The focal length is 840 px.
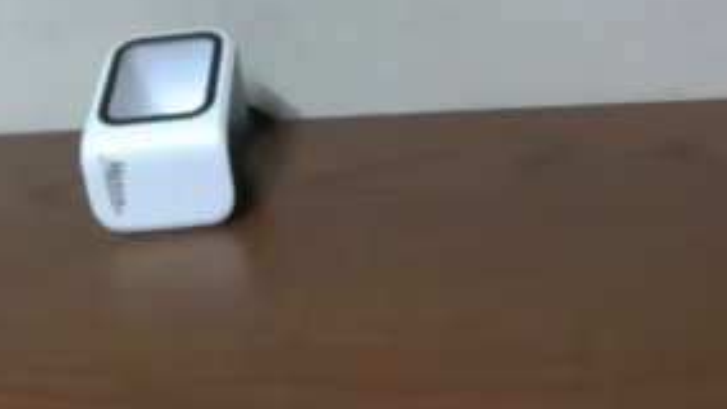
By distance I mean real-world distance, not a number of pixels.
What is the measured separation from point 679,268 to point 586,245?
49mm

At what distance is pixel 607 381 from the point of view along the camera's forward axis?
346mm

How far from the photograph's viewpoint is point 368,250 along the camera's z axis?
0.458 meters

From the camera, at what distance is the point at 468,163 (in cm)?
53.4

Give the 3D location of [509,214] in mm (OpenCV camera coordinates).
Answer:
(84, 6, 473)

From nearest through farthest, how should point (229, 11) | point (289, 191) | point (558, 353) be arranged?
1. point (558, 353)
2. point (289, 191)
3. point (229, 11)

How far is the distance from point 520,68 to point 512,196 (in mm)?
127

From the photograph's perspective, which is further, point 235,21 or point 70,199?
point 235,21

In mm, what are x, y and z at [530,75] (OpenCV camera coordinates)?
(117, -89, 580)

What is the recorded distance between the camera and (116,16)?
0.608 meters

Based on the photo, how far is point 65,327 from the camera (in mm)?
428

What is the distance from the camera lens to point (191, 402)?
1.202ft

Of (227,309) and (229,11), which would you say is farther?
(229,11)

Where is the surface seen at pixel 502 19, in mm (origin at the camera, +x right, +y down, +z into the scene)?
(94, -125, 564)

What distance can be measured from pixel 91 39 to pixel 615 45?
374mm

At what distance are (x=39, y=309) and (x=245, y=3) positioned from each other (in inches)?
10.15

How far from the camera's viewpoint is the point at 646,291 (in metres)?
0.396

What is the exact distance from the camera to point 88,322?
42.8cm

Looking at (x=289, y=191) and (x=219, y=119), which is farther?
(x=289, y=191)

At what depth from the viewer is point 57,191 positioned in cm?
56.8

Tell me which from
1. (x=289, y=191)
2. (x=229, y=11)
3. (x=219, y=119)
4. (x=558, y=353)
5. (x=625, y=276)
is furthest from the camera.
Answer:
(x=229, y=11)

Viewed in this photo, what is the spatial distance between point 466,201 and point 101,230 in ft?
0.727

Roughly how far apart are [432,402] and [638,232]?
0.543 feet
